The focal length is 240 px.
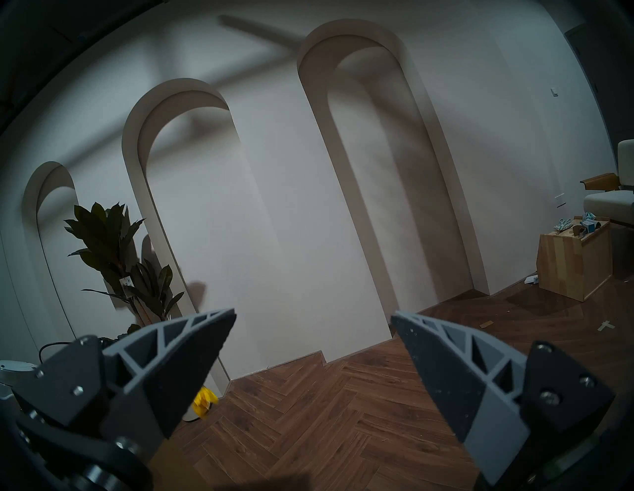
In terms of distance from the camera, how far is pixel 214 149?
164.3 cm

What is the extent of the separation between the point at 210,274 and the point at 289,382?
93.9cm

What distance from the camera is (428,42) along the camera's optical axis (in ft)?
4.74

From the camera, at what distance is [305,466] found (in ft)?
2.90

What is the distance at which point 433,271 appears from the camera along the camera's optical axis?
70.03 inches

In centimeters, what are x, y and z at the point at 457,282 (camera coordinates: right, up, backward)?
(111.6, -28.7, -179.4)

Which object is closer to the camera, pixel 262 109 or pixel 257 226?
pixel 262 109

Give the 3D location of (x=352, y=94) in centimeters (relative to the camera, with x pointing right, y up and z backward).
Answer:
(28.0, 109.3, -165.4)

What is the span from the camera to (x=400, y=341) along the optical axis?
1533 millimetres

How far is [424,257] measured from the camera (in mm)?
1767

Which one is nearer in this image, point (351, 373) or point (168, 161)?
point (351, 373)

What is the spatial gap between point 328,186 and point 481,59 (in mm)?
1558

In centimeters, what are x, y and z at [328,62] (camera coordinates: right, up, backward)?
(10.9, 133.9, -162.2)

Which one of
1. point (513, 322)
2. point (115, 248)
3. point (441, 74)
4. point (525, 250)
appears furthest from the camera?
point (525, 250)

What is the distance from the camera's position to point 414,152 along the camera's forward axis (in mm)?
1700

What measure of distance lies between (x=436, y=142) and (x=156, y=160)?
2031mm

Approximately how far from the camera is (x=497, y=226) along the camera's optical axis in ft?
5.16

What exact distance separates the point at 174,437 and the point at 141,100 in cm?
223.1

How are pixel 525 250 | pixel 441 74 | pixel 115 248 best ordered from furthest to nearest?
1. pixel 525 250
2. pixel 441 74
3. pixel 115 248

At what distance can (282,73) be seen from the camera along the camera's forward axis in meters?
1.44

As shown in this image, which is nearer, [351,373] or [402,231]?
[351,373]

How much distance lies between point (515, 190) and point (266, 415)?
2.24 metres

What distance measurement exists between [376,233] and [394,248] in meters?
0.17
